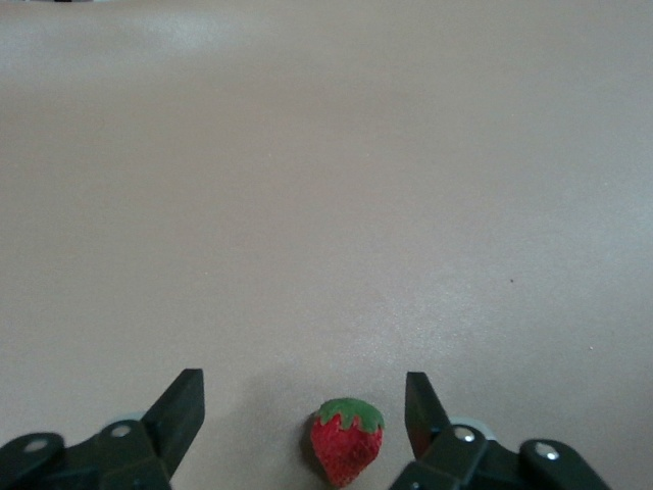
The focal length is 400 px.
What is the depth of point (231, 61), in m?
0.285
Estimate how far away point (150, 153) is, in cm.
23.9
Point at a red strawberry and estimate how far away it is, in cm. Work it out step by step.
Location: (348, 426)
Endpoints: (319, 460), (374, 407)
Size in the image = sqrt((374 - 319)**2 + (460 - 407)**2) = 76 px
True size ~ 3.1 cm
Distance from the camera = focal length * true size / size in the image = 400 * 3.1 / 76 = 16.3 cm
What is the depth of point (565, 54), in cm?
36.1
